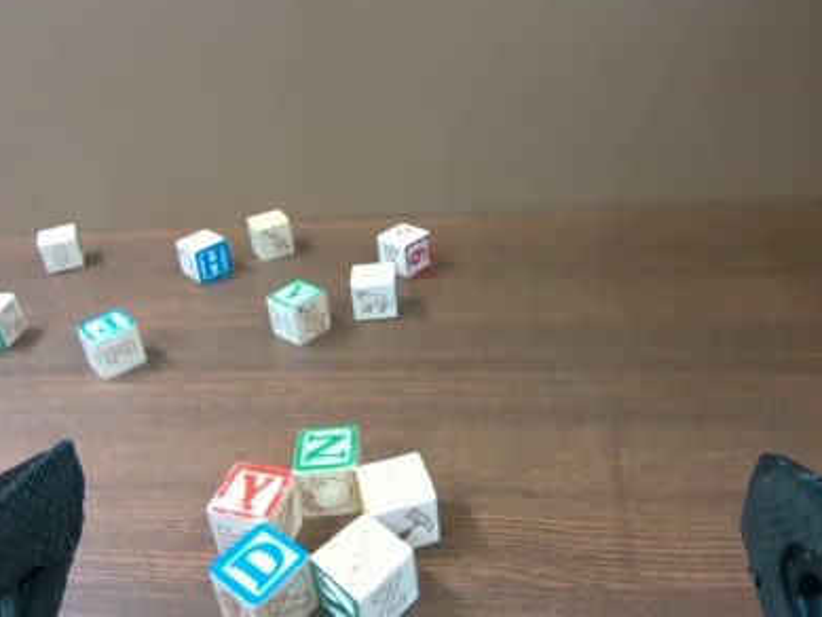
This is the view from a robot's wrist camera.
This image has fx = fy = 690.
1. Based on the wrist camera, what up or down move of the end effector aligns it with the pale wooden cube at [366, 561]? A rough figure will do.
Down by 0.16 metres
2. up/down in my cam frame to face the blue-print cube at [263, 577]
Down
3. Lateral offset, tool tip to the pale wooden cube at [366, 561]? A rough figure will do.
Left by 0.02 metres
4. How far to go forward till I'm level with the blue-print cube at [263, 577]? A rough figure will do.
0.11 metres
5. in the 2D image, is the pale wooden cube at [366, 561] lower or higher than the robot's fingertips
Lower
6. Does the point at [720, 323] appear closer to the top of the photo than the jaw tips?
Yes
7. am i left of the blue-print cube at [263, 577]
No
